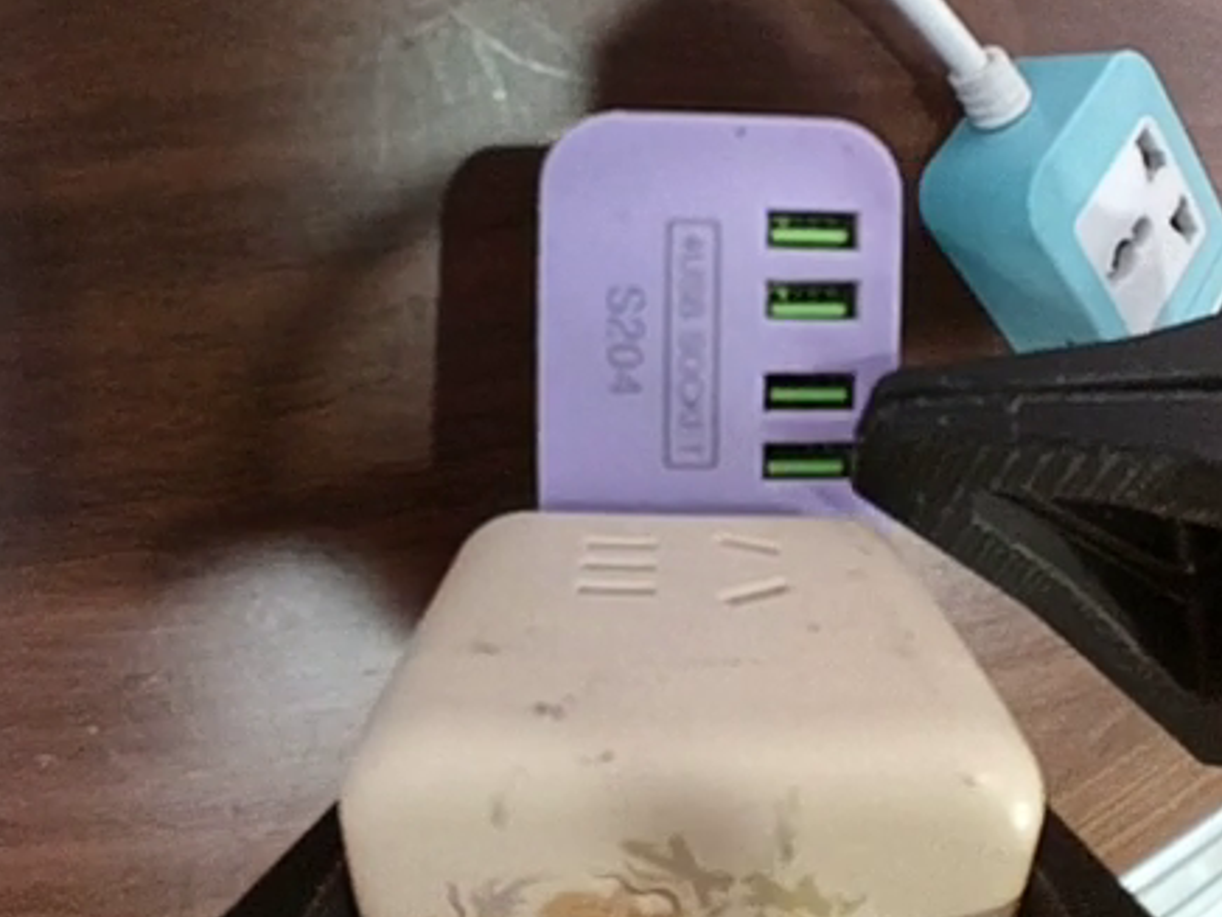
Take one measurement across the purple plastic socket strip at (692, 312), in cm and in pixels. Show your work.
Real size ≈ 4.7 cm
Edge pixels: (538, 310), (897, 316)
Size in the image = √((897 − 538)² + (316 − 310)²) = 359 px
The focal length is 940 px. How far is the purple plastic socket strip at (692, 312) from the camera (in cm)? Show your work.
Depth = focal length × real size / size in the image = 940 × 4.7 / 359 = 12.3 cm
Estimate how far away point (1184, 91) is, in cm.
22.0
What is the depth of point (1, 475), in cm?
11.9
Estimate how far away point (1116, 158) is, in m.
0.17
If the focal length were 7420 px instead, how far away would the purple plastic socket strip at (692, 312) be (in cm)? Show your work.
Depth = focal length × real size / size in the image = 7420 × 4.7 / 359 = 97.1 cm
